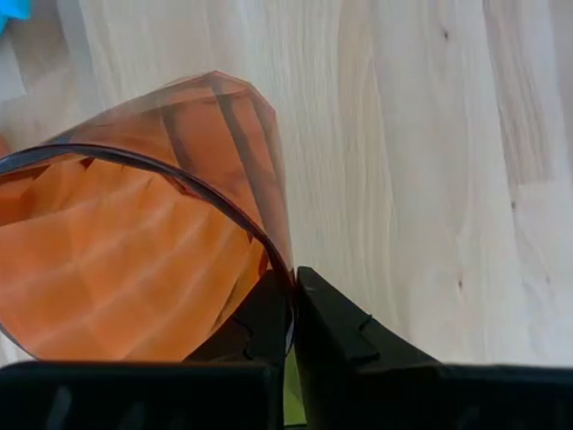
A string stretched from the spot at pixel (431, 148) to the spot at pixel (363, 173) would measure 5.7 cm.
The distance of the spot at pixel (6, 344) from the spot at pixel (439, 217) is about 41.0 cm.
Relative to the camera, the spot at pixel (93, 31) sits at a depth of 27.6 cm.
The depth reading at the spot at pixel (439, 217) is 33.1 cm.
